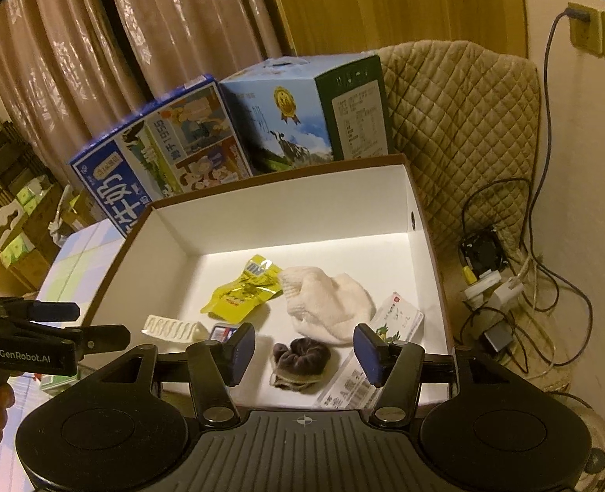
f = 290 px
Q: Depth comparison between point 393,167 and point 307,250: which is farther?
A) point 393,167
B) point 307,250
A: B)
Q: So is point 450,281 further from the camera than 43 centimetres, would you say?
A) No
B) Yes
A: B)
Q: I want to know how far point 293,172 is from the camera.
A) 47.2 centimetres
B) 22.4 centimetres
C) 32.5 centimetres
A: C)
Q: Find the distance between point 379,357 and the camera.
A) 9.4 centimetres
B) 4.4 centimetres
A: A)
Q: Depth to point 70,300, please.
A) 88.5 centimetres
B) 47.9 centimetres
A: B)
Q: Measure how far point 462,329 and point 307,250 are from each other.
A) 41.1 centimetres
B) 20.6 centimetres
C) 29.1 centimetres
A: A)
